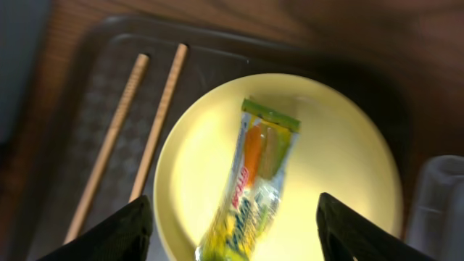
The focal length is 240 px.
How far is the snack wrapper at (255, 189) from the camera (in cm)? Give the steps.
Actual span ≈ 4.3 cm
Edges: (228, 181), (280, 198)
Span in the image = √((280 − 228)² + (198 − 181)²) = 55 px
Depth = focal length × actual span / span in the image = 240 × 4.3 / 55 = 18.8 cm
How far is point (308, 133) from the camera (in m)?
0.20
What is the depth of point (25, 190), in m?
0.21
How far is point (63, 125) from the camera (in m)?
0.21
